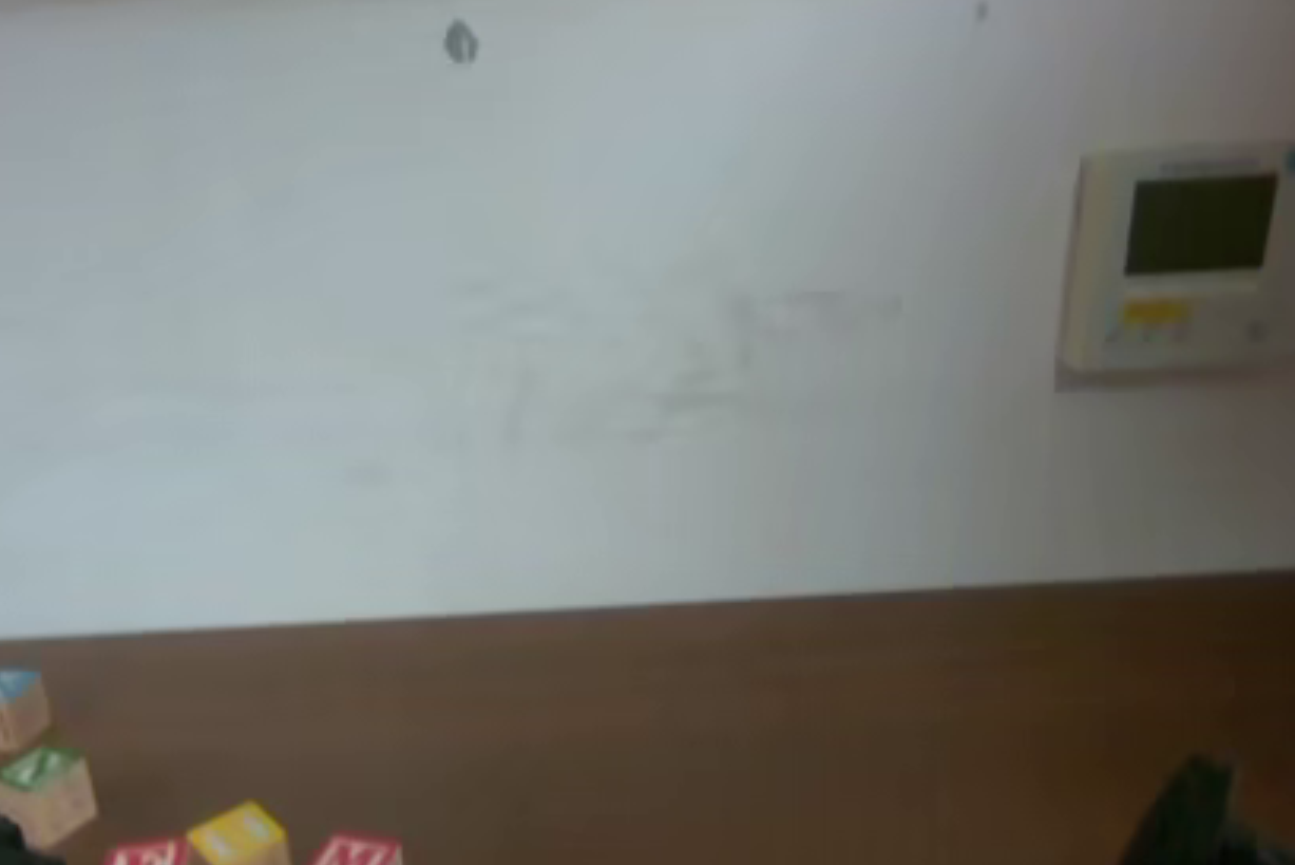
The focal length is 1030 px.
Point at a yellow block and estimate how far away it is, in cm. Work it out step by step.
Pixel: (235, 834)
Edges: (203, 854), (271, 820)
Span in pixels = sqrt((271 - 203)^2 + (854 - 820)^2) = 76 px
Real span ≈ 2.8 cm
Depth = focal length * real span / span in pixels = 1030 * 2.8 / 76 = 37.9 cm
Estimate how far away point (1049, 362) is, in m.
0.606
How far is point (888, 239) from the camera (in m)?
0.580
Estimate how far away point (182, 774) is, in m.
0.507
